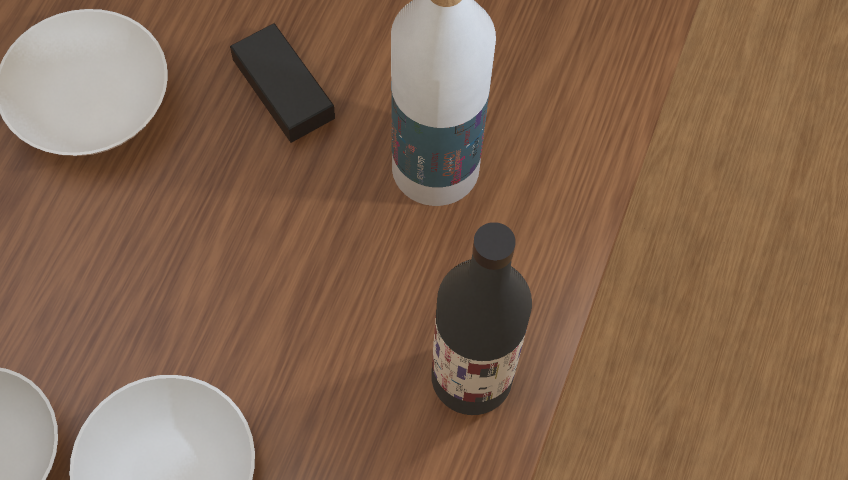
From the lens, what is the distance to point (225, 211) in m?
1.248

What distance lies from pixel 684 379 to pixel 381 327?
959mm

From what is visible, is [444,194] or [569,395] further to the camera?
[569,395]

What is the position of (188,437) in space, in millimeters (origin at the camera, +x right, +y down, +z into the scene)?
(-213, 178, 1148)

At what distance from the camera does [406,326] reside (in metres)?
1.201

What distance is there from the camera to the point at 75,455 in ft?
3.605

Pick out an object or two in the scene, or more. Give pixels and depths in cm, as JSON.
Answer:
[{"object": "bottle", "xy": [480, 325], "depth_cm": 98.2}]

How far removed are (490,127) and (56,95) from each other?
0.443 meters

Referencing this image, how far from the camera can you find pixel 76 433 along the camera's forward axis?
115.2 centimetres

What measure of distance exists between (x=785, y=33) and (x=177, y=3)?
1337 millimetres

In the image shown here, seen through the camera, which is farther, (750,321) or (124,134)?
(750,321)

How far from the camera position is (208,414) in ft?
3.747

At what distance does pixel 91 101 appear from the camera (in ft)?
4.239

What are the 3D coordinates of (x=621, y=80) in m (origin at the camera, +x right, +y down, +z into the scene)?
(0.205, -0.166, 1.320)

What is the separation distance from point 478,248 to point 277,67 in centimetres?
45.8

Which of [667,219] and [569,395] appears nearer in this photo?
[569,395]

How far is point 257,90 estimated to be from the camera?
50.73 inches

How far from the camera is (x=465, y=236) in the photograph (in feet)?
4.073
